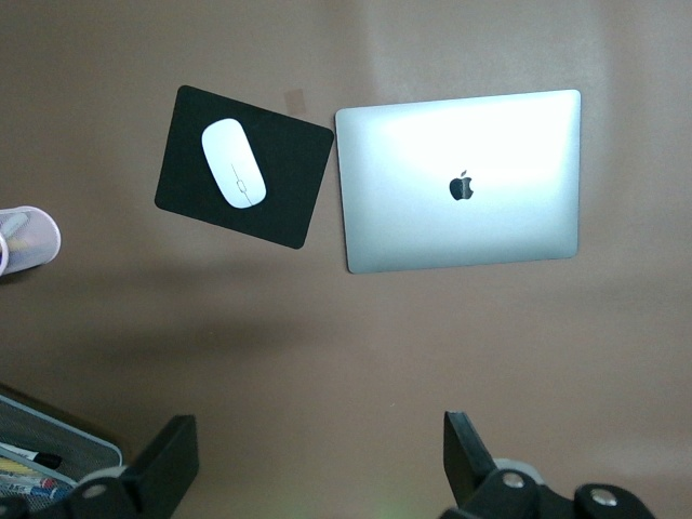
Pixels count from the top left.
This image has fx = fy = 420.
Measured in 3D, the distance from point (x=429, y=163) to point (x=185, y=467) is 46.5 cm.
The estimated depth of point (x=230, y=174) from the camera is 52.3 cm.
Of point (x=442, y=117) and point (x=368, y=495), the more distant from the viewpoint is point (x=368, y=495).
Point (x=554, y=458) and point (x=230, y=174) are 61.1 cm apart.
